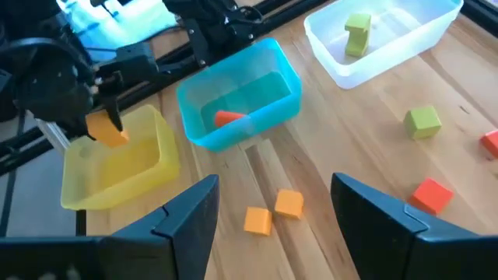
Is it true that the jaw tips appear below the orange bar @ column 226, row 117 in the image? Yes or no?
Yes.

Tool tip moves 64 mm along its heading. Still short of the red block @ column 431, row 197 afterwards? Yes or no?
Yes

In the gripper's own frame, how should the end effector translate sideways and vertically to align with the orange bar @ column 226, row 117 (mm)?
Move 56 mm to the left and 55 mm down.

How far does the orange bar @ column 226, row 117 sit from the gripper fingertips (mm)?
About 320 mm from the orange bar @ column 226, row 117.

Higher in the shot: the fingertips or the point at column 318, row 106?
In the shot, the point at column 318, row 106 appears higher than the fingertips.

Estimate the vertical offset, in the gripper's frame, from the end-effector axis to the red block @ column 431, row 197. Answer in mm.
The up/down move of the end effector in its own frame that lines it up with the red block @ column 431, row 197 is 104 mm down.

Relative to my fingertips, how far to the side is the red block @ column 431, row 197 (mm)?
About 190 mm to the right.

